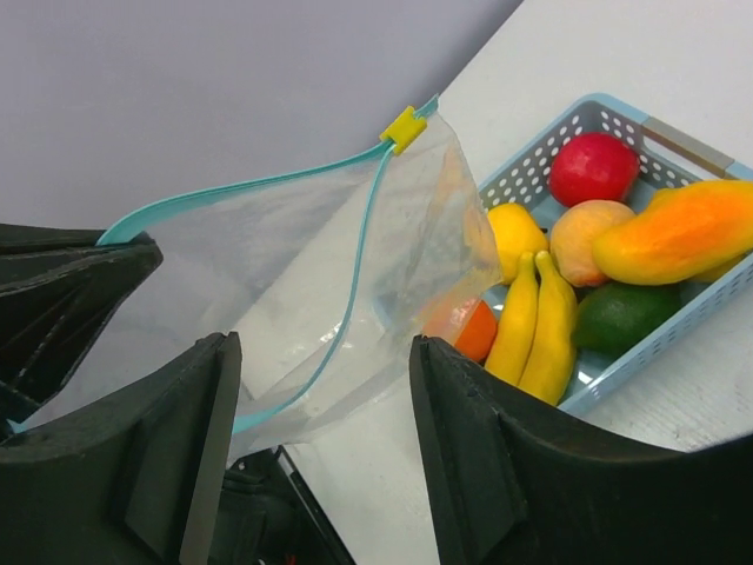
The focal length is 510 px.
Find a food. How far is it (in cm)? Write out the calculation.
Position in the image: (592, 217)
Edge pixels: (568, 280), (602, 200)
Span in pixels = sqrt((602 - 568)**2 + (280 - 200)**2) = 87 px
True span ~ 7.5 cm
Distance = focal length * true span / span in pixels = 510 * 7.5 / 87 = 44.0 cm
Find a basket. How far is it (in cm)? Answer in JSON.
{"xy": [675, 170], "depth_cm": 44.1}
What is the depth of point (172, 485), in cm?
8.9
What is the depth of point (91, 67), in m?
0.478
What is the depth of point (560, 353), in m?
0.440
